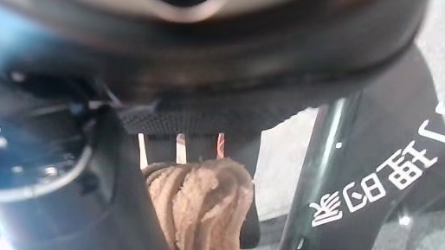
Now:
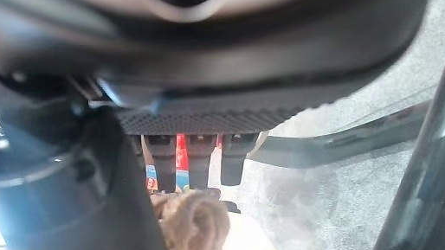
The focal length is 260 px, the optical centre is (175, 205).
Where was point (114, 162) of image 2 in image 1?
on the gripper
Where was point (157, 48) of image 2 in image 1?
on the gripper
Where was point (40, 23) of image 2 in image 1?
on the gripper
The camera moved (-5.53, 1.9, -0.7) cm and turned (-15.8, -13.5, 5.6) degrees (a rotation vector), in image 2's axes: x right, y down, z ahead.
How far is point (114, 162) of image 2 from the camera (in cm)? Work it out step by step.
Same point in image 1: it moves with the camera, so can't triangulate
Estimated depth ≈ 5.5 cm
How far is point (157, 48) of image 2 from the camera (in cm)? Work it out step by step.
Same point in image 1: it moves with the camera, so can't triangulate
Estimated depth ≈ 4.3 cm
